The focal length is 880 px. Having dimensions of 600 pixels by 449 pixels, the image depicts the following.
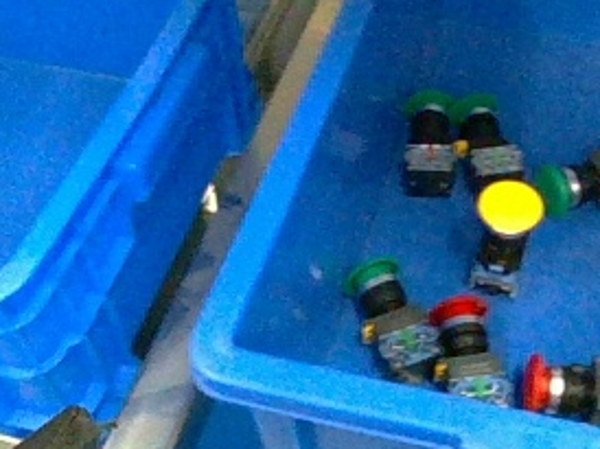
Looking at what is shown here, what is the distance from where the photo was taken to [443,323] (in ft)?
1.728

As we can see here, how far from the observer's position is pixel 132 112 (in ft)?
1.516

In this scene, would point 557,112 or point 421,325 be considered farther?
point 557,112

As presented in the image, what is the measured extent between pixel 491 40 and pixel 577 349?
1.014 feet

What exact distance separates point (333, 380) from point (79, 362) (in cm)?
18.6

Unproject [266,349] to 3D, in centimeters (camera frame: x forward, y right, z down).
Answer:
(41.4, -1.5, 5.9)

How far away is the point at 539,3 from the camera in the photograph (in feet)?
2.333

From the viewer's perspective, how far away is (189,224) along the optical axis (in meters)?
0.572

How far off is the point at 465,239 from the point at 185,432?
0.231 meters

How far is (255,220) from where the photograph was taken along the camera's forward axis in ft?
1.328

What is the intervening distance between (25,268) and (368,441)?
16.8 centimetres

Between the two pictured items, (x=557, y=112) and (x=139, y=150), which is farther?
(x=557, y=112)

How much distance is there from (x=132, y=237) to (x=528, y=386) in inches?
9.51

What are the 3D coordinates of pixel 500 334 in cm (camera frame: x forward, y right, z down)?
(54.7, 12.8, 7.0)

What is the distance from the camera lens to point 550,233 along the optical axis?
598 millimetres

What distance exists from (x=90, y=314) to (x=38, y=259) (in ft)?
0.245

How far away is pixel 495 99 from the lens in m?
0.687

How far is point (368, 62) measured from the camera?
0.512 meters

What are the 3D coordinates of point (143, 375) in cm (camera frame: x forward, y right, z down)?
(51.3, -9.0, 8.8)

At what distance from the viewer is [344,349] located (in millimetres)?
540
